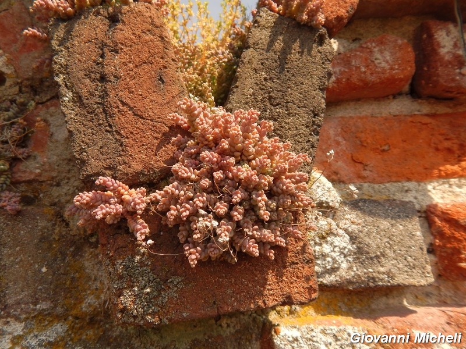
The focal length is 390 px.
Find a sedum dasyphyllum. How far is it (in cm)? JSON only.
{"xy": [216, 187], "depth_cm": 23.6}
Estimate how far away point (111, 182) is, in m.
0.231
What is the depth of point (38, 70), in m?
0.295
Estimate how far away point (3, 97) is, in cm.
29.6
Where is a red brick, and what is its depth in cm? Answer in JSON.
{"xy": [198, 281], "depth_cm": 23.2}
